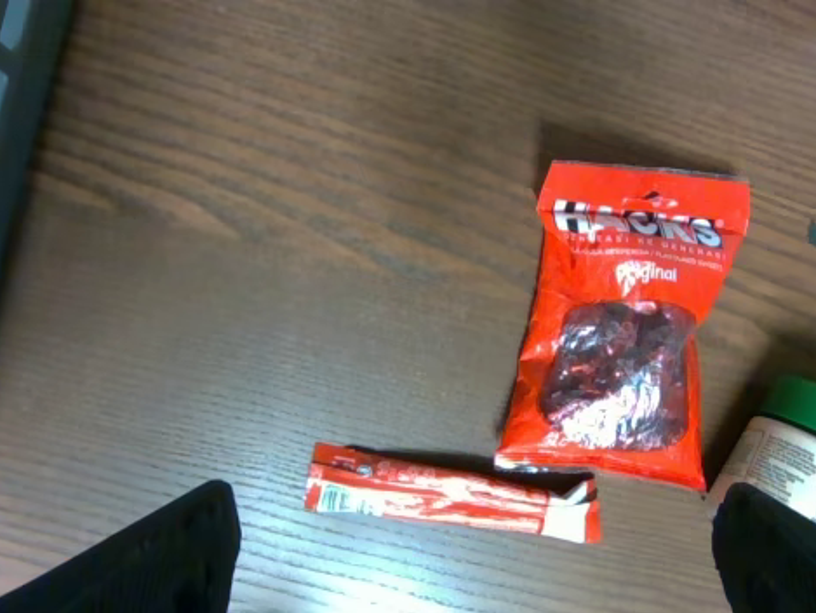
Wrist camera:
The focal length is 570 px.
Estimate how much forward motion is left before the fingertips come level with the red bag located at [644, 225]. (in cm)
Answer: 19.8
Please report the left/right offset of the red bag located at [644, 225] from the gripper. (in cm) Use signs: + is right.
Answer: +8.5
